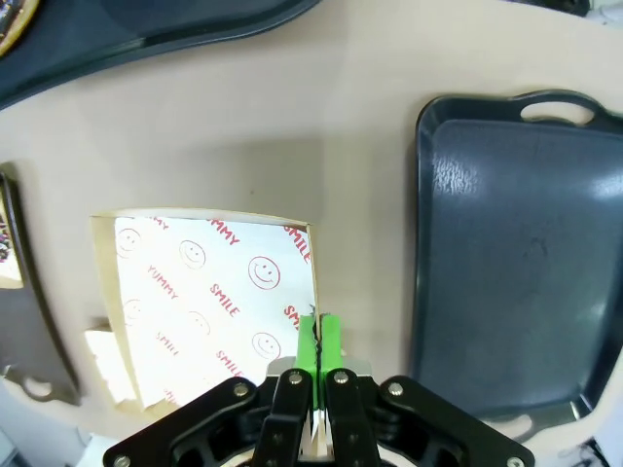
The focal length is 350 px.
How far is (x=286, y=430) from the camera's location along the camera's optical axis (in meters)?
0.080

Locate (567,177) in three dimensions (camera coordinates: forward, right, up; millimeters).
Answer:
(278, 249, 63)

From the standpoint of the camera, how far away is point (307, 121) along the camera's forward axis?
0.978ft

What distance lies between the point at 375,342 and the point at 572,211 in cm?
25.0

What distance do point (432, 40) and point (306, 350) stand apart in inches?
10.98

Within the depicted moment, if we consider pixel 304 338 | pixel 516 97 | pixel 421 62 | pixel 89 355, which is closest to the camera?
pixel 304 338

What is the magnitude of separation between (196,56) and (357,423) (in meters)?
0.325

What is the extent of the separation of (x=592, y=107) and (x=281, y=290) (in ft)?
1.020

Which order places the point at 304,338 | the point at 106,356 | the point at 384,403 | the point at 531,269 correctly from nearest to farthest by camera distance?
the point at 384,403, the point at 304,338, the point at 531,269, the point at 106,356

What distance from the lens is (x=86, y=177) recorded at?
0.338 meters

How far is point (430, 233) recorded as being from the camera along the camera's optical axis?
0.312m

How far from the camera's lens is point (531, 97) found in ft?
0.778

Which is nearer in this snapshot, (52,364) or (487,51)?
(487,51)

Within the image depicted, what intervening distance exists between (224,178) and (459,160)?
217 millimetres

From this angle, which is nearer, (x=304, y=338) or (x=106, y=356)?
(x=304, y=338)

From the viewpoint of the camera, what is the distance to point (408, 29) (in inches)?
10.30

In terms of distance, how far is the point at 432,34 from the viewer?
260mm

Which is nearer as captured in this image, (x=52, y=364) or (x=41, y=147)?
(x=41, y=147)

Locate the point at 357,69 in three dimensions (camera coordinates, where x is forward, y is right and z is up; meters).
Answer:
(0.279, 0.039, 0.149)

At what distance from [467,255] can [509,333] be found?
11.1 centimetres

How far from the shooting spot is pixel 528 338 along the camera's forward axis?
1.097 ft

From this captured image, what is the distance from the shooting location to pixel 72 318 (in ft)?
1.337

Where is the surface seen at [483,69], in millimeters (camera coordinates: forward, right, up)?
(264, 153, 155)
